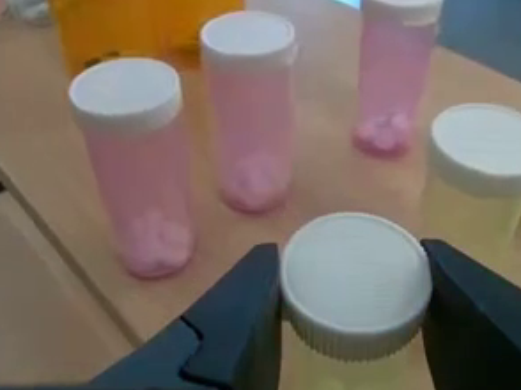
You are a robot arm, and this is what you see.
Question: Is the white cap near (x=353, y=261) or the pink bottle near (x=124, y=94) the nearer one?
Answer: Pretty sure it's the white cap.

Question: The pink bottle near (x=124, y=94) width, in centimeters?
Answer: 2.4 cm

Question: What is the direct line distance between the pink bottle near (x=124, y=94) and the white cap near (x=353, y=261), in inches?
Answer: 2.8 in or so.

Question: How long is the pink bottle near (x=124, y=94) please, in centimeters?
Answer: It measures roughly 6.3 cm.

